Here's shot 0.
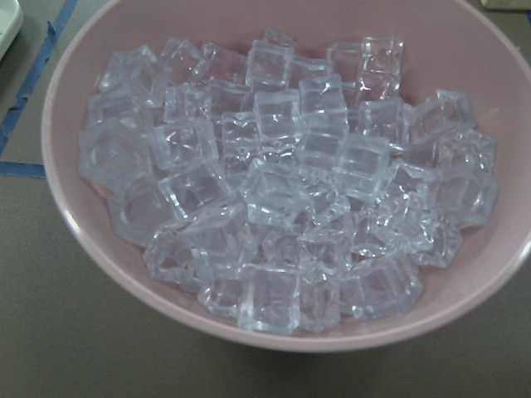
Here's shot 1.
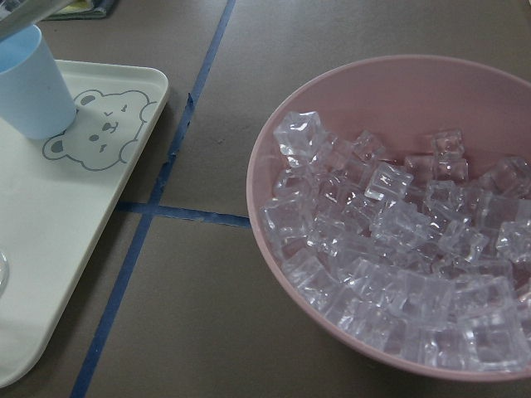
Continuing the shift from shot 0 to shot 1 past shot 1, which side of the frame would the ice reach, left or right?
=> Right
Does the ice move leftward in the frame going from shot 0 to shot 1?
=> No
